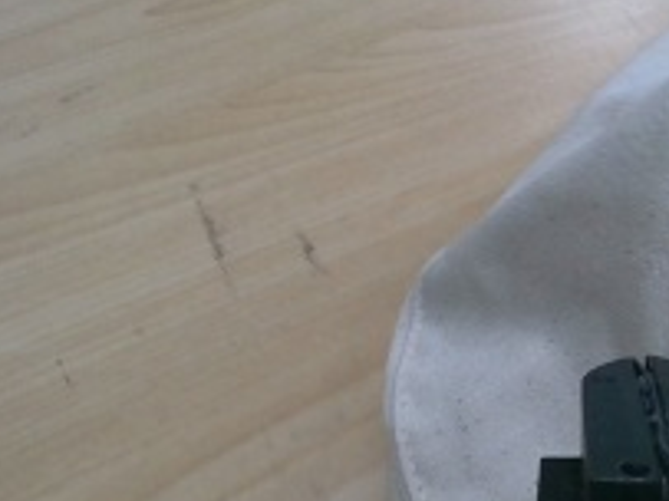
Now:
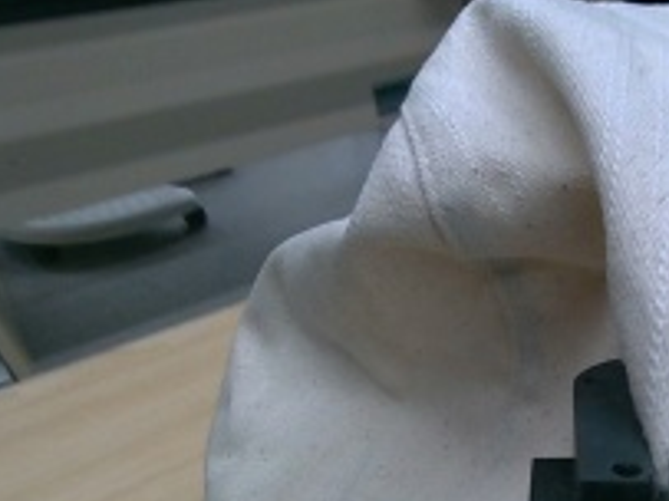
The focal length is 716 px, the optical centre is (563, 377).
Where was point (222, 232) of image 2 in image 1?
out of view
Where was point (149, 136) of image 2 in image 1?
out of view
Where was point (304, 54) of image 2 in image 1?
out of view
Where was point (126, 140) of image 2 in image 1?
out of view
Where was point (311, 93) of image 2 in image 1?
out of view
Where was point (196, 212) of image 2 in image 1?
out of view
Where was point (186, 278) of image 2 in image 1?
out of view
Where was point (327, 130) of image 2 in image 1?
out of view
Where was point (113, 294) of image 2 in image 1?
out of view
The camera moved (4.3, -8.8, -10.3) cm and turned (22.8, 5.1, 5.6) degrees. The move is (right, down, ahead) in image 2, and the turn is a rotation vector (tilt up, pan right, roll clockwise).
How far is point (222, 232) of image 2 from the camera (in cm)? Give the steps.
Same point in image 1: out of view, so can't triangulate
Estimated depth ≈ 172.4 cm
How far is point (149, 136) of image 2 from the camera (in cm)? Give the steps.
Same point in image 1: out of view, so can't triangulate
Estimated depth ≈ 127.3 cm
